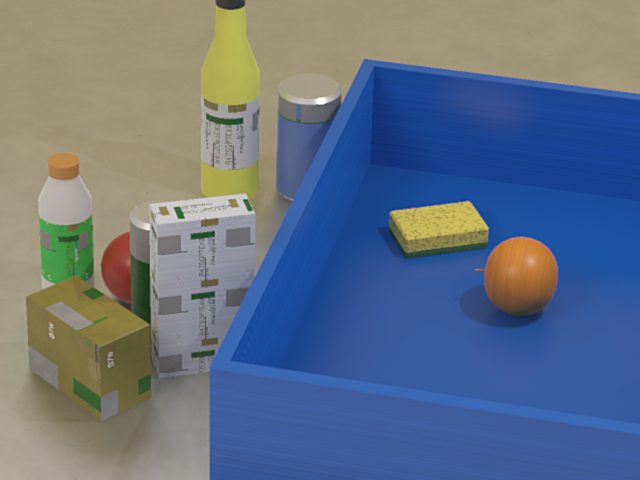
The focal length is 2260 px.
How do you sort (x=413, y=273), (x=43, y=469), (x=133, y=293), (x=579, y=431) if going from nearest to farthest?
(x=579, y=431) < (x=43, y=469) < (x=133, y=293) < (x=413, y=273)

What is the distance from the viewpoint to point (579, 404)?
2042 millimetres

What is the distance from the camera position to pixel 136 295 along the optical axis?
6.841 ft

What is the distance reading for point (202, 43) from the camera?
2.668m

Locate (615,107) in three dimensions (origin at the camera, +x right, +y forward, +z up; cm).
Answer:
(30.4, 231.8, 13.6)

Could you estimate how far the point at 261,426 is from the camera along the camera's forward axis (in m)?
1.888

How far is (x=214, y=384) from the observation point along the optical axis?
187.7cm

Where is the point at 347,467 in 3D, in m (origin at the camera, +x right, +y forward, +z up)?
(0.023, 1.888, -0.190)

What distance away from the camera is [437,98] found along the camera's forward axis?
2361mm

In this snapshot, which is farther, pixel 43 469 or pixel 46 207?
pixel 46 207

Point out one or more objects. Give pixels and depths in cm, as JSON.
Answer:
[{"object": "box", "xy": [197, 278], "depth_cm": 202.0}, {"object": "bottle", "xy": [65, 223], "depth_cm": 213.6}]

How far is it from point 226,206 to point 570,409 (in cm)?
36.0

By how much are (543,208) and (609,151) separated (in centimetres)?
9.1

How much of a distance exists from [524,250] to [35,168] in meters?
0.570

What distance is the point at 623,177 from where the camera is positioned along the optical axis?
2356mm

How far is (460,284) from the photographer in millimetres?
2213

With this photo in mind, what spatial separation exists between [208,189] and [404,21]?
1.619 ft

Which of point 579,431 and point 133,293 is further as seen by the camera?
point 133,293
